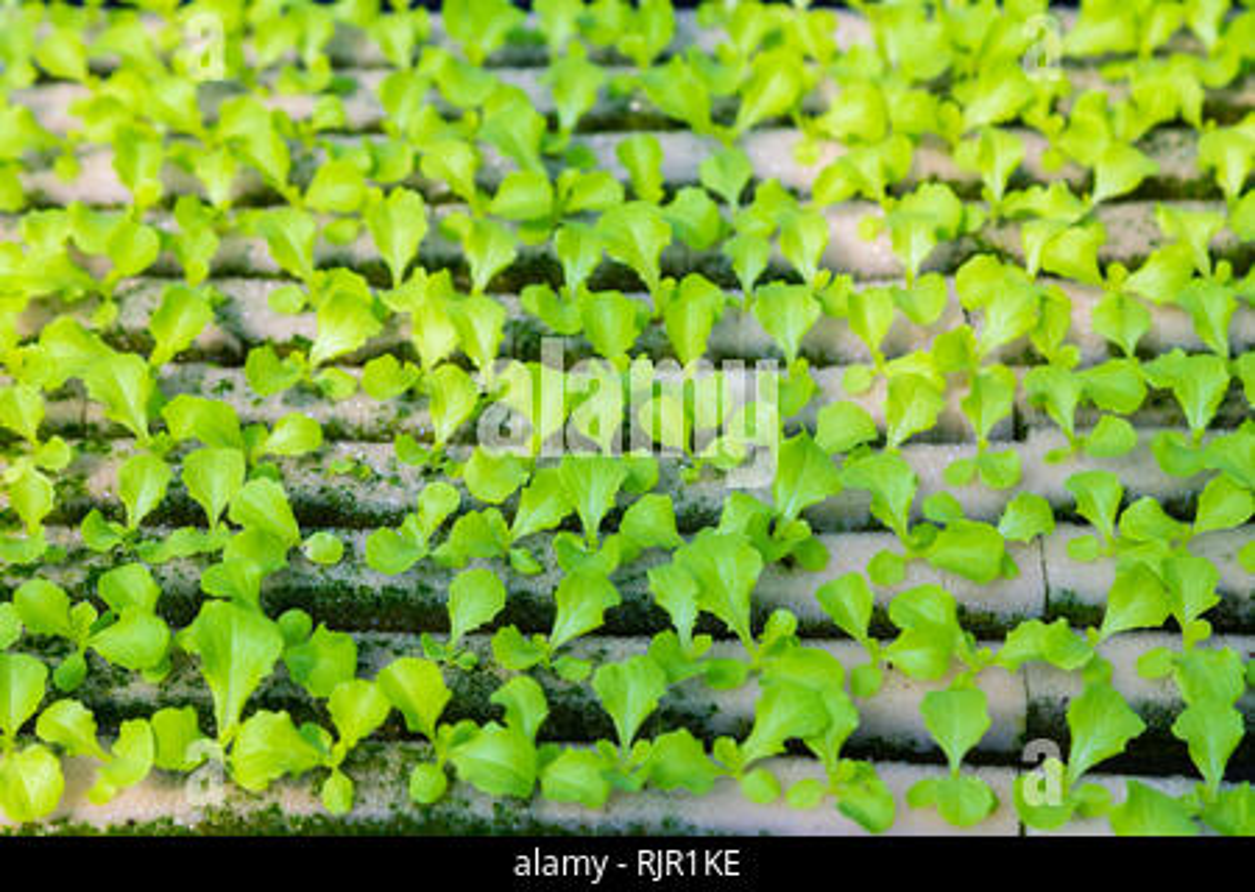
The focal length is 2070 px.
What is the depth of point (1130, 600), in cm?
57.4
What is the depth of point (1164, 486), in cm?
61.3
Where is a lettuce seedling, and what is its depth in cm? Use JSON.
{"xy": [1083, 754], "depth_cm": 55.4}
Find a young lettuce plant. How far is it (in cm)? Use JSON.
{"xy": [818, 728], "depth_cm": 55.4}
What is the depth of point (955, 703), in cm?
55.9
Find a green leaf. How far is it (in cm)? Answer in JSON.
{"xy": [232, 656], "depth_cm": 56.6}
